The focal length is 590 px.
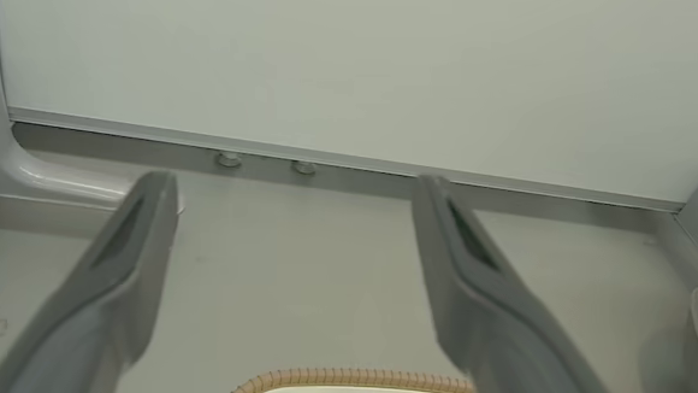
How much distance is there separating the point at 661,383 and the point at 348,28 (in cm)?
55.2

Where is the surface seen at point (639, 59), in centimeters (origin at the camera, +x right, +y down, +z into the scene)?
(34.6, -16.5, 72.7)

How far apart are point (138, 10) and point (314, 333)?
40.3 centimetres

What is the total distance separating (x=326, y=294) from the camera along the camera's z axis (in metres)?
0.697

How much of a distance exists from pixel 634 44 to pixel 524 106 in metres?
0.140

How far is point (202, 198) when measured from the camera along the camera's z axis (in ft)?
2.483

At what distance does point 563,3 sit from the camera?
665 millimetres

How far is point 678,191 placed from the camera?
0.883 metres

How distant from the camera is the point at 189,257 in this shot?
679 millimetres

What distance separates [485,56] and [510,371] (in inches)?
26.26

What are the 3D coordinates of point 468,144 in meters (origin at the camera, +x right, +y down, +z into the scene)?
(0.156, -0.070, 0.784)

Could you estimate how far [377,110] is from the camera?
731 millimetres

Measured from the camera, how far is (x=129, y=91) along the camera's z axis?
67.0 centimetres

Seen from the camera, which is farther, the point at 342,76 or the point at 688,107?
the point at 688,107

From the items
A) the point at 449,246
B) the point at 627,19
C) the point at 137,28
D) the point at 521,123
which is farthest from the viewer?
the point at 521,123

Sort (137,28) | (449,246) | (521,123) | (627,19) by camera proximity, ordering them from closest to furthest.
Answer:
(449,246), (137,28), (627,19), (521,123)

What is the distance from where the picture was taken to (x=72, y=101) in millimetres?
668

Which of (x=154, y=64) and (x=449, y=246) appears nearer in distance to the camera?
(x=449, y=246)

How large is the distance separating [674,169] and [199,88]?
0.654 metres

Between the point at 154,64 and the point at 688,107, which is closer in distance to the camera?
the point at 154,64

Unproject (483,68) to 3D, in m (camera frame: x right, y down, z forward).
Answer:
(0.159, -0.154, 0.708)

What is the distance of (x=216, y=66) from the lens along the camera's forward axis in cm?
66.3

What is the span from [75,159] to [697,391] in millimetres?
772
